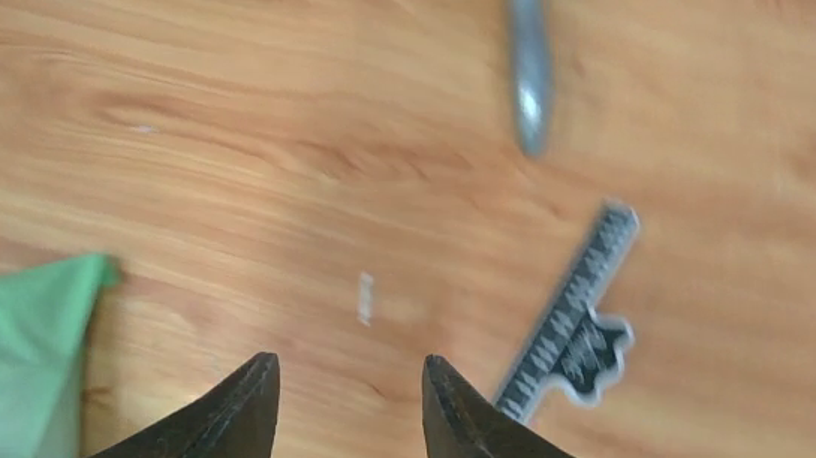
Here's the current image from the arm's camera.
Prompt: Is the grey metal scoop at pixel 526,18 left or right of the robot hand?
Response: Right, no doubt.

